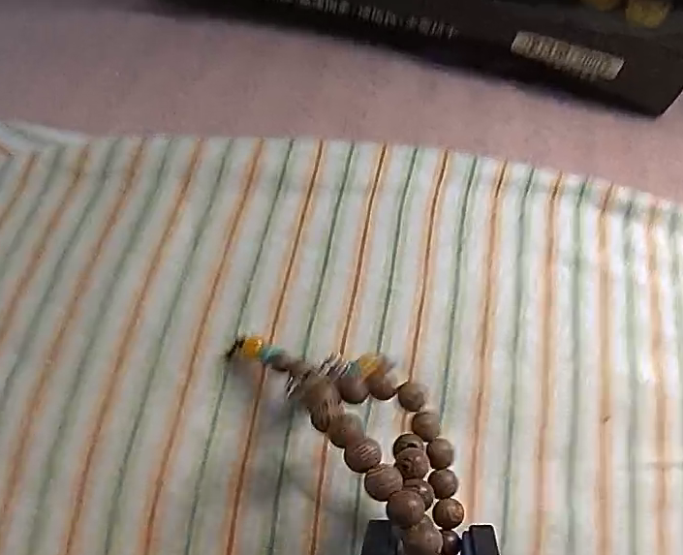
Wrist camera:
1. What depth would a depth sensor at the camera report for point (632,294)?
Roughly 7 inches.
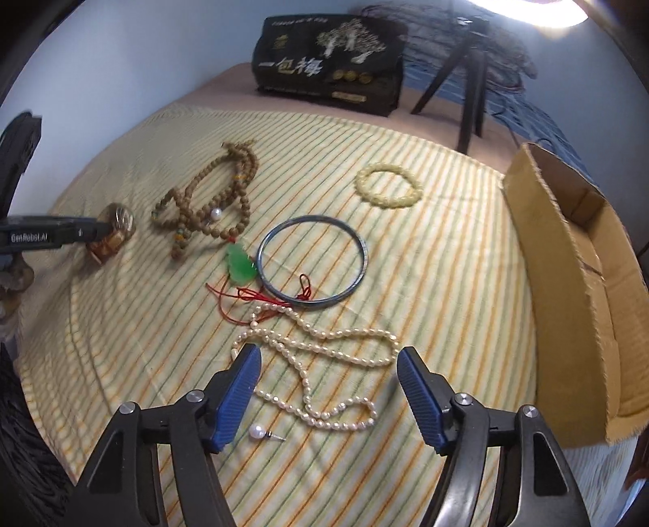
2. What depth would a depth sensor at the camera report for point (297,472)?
Roughly 4 inches.
